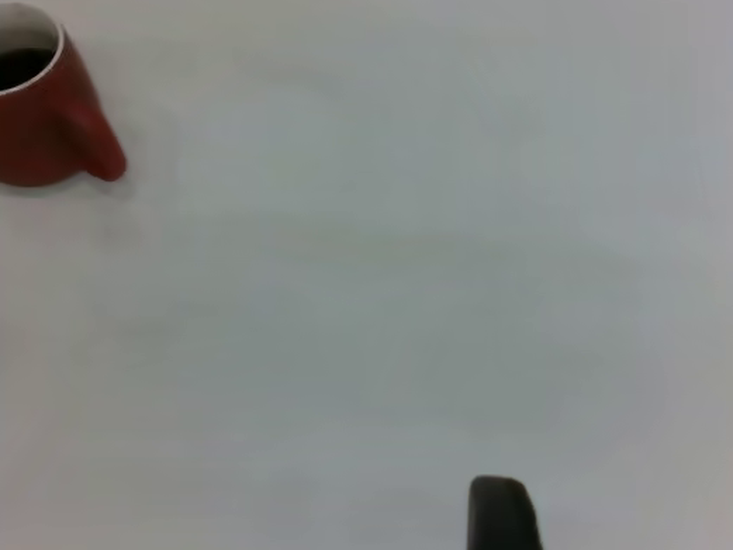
* **distance camera to the red cup:** 0.52 metres
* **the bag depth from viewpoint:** not in this picture
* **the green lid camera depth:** not in this picture
